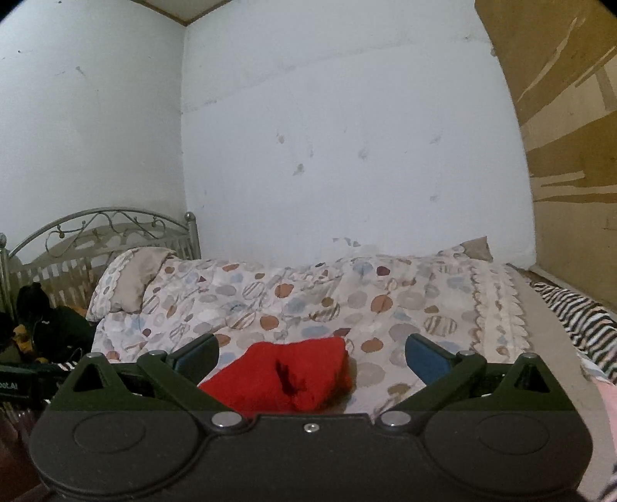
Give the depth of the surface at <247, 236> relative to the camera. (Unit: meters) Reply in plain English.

In camera coordinates, the surface at <247, 236> has a depth of 1.963 meters.

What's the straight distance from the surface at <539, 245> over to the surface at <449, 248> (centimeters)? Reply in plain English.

Measured in 3D, the distance from the surface at <539, 245> to the surface at <449, 248> is 55.4 centimeters.

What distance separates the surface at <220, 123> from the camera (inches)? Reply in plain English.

The surface at <220, 123> has a depth from the camera of 74.5 inches.

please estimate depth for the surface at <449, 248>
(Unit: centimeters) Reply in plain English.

In this image, the depth of the surface at <449, 248> is roughly 150.0 centimeters.

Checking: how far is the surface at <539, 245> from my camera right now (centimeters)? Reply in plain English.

The range from the camera to the surface at <539, 245> is 122.7 centimeters.

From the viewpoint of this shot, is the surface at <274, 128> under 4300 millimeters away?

Yes.

